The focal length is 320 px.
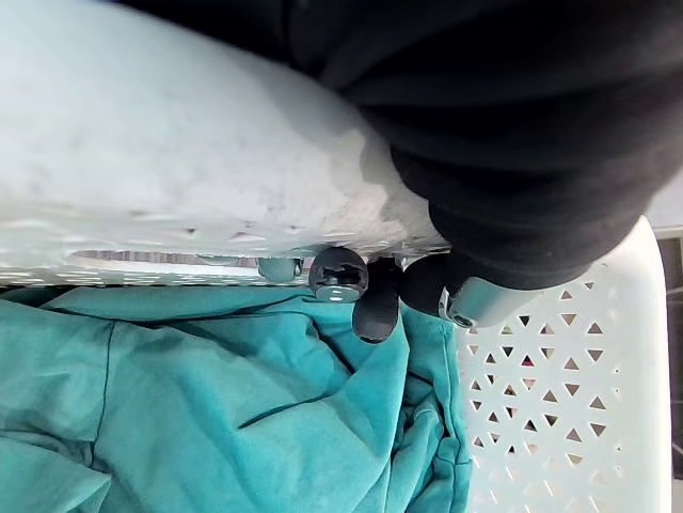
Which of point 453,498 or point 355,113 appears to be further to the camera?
point 453,498

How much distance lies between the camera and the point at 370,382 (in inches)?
6.69

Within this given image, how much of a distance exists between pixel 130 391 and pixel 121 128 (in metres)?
0.14

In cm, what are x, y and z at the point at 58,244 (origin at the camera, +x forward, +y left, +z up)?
(7.3, 6.6, 0.5)

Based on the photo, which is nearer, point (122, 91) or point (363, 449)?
point (122, 91)

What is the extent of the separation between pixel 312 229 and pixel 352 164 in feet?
0.08

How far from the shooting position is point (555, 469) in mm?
159

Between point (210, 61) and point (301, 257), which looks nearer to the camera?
point (210, 61)

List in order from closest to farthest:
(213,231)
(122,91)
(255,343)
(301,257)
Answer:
(122,91) → (213,231) → (301,257) → (255,343)

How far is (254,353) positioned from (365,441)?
2.74 inches

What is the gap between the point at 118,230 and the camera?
0.07 metres

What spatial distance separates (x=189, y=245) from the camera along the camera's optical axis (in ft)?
0.28

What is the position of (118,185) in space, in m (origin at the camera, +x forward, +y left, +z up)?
(0.051, 0.037, 0.013)

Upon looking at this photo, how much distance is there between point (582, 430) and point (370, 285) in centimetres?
13.8

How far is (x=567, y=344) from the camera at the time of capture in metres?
0.16

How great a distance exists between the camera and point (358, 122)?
55 mm

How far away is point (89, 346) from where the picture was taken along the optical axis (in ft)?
0.47

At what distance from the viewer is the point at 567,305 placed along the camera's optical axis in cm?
16.2

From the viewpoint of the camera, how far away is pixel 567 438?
15.5 cm

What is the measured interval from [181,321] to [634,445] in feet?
0.73

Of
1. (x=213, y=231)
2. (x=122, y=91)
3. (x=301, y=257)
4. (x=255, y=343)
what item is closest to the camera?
(x=122, y=91)

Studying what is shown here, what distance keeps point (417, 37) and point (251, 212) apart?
0.04 meters

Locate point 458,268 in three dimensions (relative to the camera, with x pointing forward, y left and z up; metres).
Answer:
(0.097, -0.033, -0.001)
